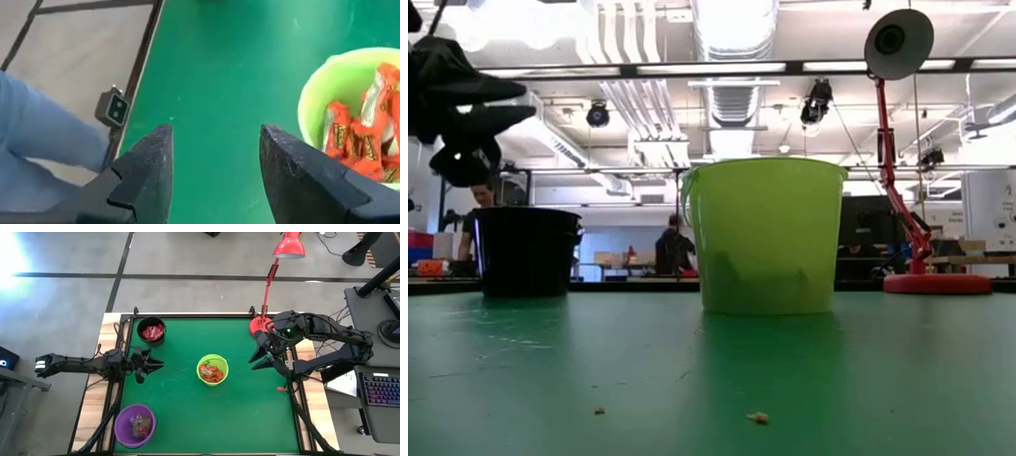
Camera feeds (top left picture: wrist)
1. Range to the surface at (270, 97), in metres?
0.500 m from the camera.
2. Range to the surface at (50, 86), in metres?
1.989 m from the camera.
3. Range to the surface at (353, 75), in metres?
0.383 m from the camera.
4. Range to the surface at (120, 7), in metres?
2.102 m from the camera.
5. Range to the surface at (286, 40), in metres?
0.534 m from the camera.
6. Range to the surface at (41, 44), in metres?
2.220 m from the camera.
